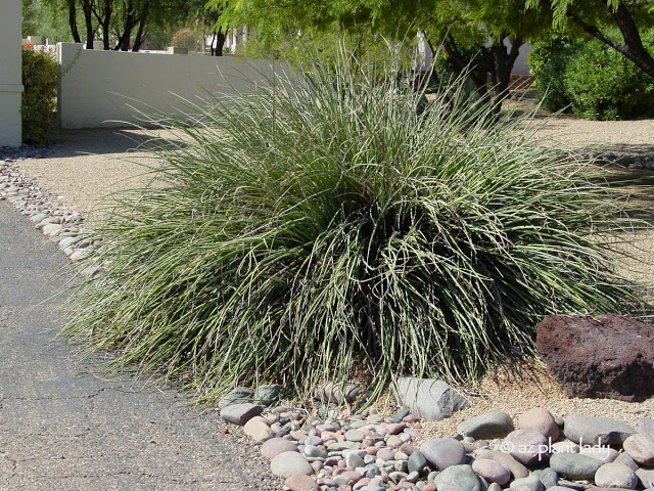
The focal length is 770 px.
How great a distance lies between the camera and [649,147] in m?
13.5

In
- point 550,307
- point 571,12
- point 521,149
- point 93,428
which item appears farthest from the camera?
point 571,12

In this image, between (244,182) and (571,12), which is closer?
(244,182)

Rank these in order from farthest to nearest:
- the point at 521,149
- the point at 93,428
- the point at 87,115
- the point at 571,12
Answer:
the point at 87,115 → the point at 571,12 → the point at 521,149 → the point at 93,428

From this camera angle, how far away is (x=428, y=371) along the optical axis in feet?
13.6

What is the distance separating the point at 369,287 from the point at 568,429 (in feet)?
4.25

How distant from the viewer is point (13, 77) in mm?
13664

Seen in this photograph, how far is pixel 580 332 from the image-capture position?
4.01 metres

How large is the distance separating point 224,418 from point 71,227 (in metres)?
4.71

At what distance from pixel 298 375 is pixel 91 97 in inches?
574

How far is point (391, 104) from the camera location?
4.98 metres

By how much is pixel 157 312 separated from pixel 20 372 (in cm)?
83

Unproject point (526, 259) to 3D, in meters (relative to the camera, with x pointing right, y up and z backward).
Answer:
(1.16, -0.08, -4.46)

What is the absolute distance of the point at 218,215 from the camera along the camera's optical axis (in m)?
4.64

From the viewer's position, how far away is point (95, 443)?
3.57 metres

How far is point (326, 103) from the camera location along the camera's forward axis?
497 cm

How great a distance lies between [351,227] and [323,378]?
2.99 feet

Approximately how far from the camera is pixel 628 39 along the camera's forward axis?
843cm

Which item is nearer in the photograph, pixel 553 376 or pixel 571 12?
pixel 553 376

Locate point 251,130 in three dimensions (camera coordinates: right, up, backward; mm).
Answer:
(-483, 740, -4957)

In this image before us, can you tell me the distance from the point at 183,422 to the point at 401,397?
1128 mm

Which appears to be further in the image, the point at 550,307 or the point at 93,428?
the point at 550,307

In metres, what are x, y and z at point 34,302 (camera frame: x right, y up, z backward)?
(-2.16, -0.42, -5.70)
